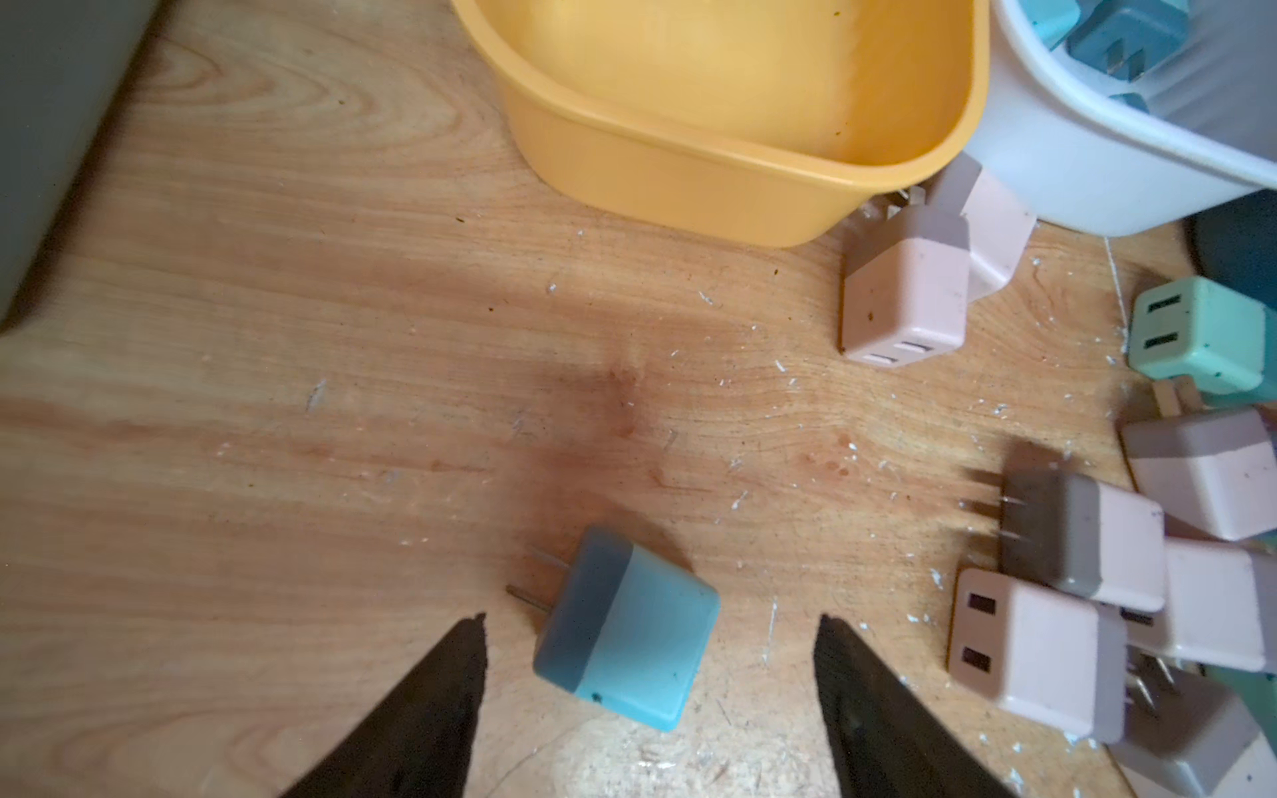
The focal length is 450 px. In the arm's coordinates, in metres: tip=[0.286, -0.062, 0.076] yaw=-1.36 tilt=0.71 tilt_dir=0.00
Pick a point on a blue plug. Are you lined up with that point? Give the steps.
Blue plug: pixel (626, 636)
Spot straight below the gripper: (625, 602)
Error right in the image ≈ 0.000 m
Error up in the image ≈ -0.008 m
Image right, in the arm's axes = (cos(yaw), sin(yaw)) = (cos(-1.36), sin(-1.36)) = (0.209, -0.978)
Image up, in the arm's axes = (-sin(yaw), cos(yaw)) = (0.978, 0.209)
Move = error right × image right + error up × image up = 0.000 × (0.209, -0.978) + (-0.008) × (0.978, 0.209) = (-0.008, -0.002) m
Target = tip + move = (0.286, -0.062) + (-0.008, -0.002) = (0.278, -0.064) m
Distance to move = √((-0.008)² + (-0.002)²) = 0.008 m
Lined up (within 0.02 m)? 0.008 < 0.02, so yes
